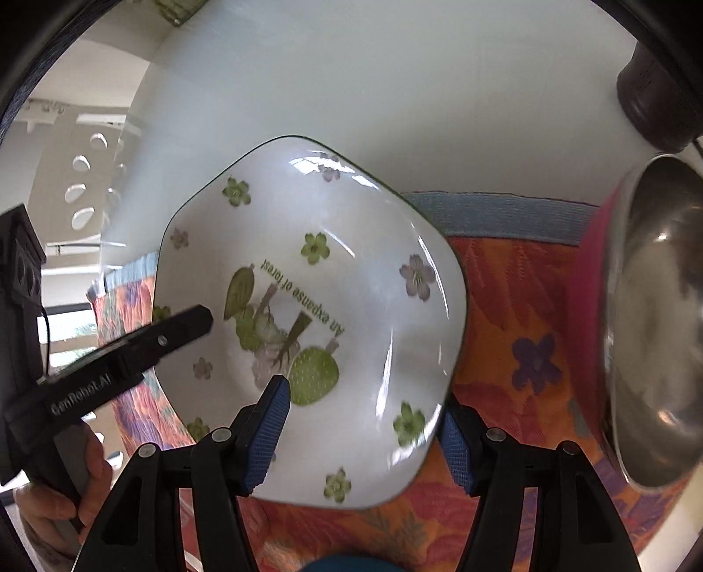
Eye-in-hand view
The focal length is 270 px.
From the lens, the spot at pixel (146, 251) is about 0.208 metres away.
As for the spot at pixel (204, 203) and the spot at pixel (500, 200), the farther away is the spot at pixel (204, 203).
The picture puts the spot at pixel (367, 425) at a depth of 0.114 metres.
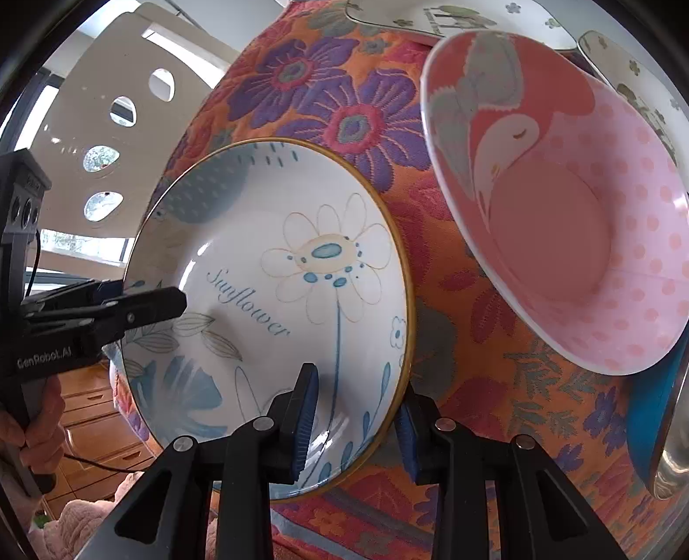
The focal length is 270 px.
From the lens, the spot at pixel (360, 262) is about 0.121 metres away.
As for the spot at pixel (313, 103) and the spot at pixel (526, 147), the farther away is the spot at pixel (313, 103).
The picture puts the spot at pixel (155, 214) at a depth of 0.158 metres.
